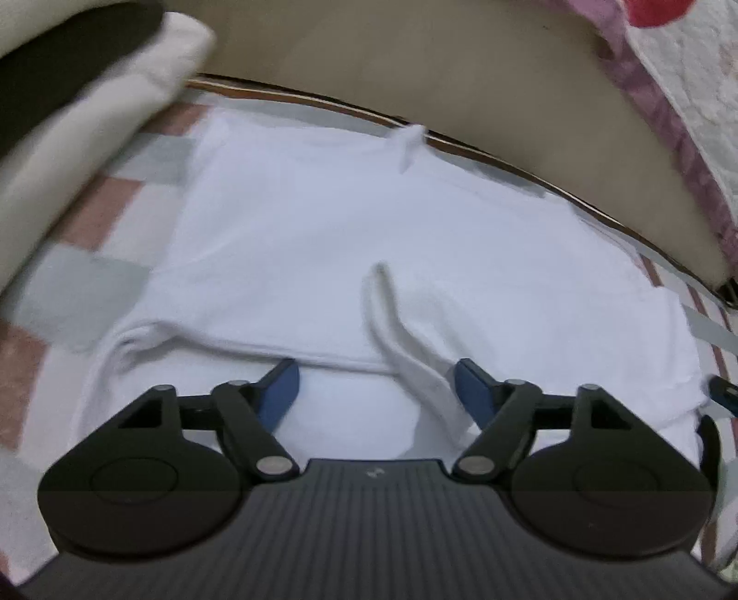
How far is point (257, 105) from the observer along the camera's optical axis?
319 mm

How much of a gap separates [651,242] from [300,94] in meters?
0.553

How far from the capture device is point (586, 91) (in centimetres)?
27.8

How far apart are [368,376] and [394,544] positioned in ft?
0.413

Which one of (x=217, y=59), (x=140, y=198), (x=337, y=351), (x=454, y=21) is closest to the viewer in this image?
(x=337, y=351)

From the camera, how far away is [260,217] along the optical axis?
19.9 cm

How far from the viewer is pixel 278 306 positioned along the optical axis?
172mm

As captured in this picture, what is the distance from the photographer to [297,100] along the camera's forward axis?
1.105 ft

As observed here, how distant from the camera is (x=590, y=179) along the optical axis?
0.365m

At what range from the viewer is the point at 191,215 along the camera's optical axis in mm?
183

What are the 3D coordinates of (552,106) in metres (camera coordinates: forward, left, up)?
(0.305, -0.200, 0.206)

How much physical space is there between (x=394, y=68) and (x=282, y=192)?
0.210 m

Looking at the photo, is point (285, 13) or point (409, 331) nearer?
point (409, 331)

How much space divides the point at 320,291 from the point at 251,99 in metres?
0.280

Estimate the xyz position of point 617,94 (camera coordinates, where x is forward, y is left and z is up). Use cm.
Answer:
(26.5, -27.4, 22.1)

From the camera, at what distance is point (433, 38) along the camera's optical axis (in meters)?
0.273

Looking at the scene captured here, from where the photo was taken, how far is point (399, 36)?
0.277 meters

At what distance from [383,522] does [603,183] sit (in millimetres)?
474

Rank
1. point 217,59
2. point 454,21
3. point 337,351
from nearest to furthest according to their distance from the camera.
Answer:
point 337,351 → point 454,21 → point 217,59

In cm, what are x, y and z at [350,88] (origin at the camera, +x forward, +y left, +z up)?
(33.0, 2.4, 22.2)

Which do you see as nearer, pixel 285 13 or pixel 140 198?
pixel 140 198

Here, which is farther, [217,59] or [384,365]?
[217,59]

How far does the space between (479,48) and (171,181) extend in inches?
12.40
